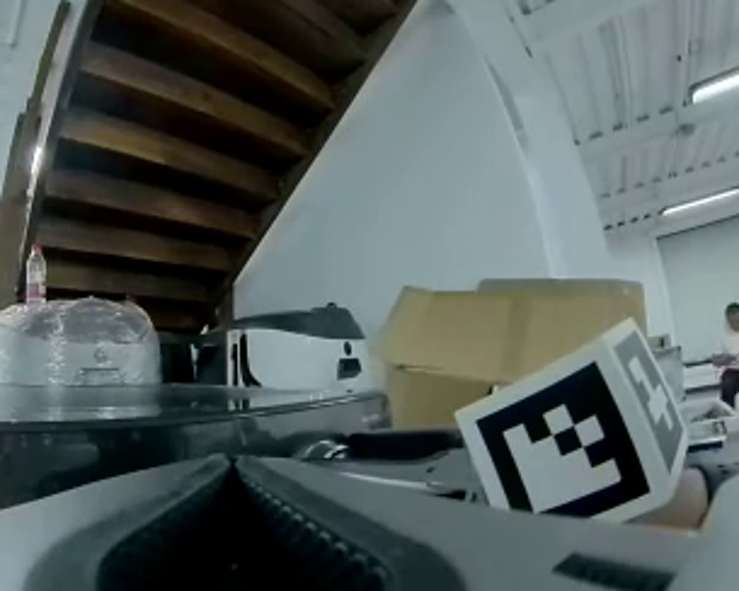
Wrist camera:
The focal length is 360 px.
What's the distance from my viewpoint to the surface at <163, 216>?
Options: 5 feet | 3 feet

5 feet

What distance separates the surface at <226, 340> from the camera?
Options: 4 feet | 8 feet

4 feet

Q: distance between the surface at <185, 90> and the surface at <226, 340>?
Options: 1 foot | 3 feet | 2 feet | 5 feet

3 feet

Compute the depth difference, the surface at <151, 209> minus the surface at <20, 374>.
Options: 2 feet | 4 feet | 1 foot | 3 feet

3 feet

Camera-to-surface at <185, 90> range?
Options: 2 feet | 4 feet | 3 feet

4 feet

